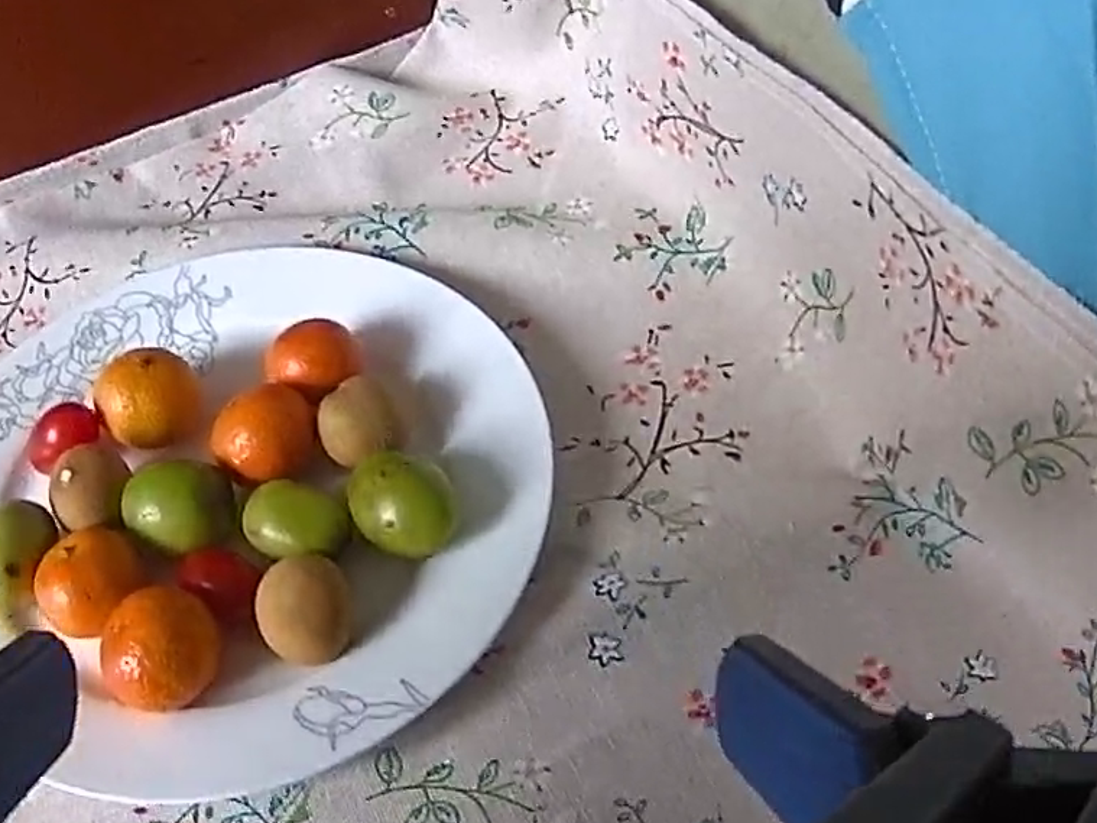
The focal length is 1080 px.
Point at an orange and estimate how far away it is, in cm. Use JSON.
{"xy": [164, 645], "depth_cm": 26.1}
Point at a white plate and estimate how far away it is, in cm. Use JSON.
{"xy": [268, 723], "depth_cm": 26.0}
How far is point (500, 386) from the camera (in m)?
0.320
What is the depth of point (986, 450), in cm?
24.3
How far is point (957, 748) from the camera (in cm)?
7.9
